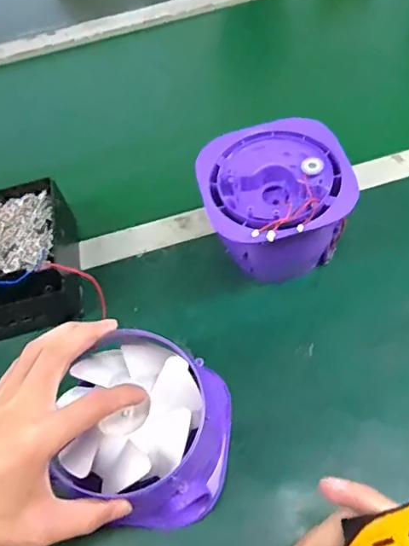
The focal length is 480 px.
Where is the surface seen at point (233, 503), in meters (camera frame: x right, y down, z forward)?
(0.026, 0.197, 0.404)

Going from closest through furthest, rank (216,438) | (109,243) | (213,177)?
(216,438) < (213,177) < (109,243)

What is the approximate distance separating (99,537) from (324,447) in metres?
0.205

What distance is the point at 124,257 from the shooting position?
0.542 m

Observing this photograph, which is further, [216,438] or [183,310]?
[183,310]

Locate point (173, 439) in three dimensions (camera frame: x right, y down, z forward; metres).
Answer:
(-0.022, 0.124, 0.357)

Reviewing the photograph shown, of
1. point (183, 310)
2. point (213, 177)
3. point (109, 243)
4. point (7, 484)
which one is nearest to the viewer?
point (7, 484)

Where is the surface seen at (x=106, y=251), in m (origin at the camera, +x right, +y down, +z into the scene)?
(-0.109, -0.024, 0.549)

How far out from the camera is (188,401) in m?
0.364

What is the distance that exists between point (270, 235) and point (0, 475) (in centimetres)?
25.5

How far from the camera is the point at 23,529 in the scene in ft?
0.940

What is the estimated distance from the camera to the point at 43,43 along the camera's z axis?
2.572ft

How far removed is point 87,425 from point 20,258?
23.2 cm

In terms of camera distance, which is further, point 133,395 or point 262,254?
point 262,254

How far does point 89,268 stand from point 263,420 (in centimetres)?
25.1

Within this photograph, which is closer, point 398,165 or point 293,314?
point 293,314

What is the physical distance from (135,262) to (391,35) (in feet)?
2.784

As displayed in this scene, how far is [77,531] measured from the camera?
0.972ft

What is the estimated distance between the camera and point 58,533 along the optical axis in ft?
0.959

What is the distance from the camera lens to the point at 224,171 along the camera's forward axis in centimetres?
45.6

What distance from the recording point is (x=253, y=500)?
402mm

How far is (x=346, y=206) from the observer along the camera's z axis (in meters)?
0.412

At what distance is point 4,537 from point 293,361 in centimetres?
27.2
